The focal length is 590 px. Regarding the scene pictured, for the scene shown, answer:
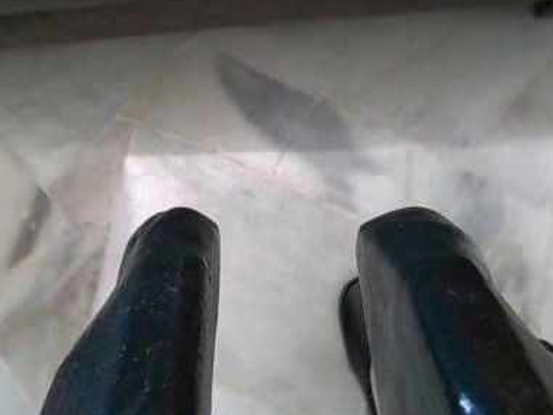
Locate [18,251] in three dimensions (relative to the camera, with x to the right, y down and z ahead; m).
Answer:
(-0.301, 0.051, 0.677)

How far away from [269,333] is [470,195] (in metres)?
0.263

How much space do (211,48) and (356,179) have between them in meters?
0.225

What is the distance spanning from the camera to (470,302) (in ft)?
0.225

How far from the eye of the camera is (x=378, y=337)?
9.2 centimetres

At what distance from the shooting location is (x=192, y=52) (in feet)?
2.240

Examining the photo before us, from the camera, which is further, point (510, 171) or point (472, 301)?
point (510, 171)

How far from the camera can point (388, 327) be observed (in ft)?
0.279

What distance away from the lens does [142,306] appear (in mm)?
68

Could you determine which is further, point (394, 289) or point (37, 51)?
point (37, 51)

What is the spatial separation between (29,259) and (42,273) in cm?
2.4

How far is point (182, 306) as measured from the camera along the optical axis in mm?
69

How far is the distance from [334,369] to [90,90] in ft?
1.391

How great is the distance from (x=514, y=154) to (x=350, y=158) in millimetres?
176

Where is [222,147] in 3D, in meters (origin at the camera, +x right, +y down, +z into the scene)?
(-0.061, -0.069, 0.667)

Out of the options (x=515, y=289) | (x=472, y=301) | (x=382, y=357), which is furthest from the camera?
(x=515, y=289)

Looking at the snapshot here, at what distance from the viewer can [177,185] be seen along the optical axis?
667mm

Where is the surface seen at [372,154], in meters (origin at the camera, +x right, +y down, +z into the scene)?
(0.105, -0.059, 0.656)

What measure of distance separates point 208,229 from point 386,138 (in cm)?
58.4

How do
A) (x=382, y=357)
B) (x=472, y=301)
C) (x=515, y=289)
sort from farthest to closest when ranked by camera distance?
(x=515, y=289) > (x=382, y=357) > (x=472, y=301)

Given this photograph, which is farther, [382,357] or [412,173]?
[412,173]

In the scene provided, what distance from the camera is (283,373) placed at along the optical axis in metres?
0.636

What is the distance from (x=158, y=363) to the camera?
61mm
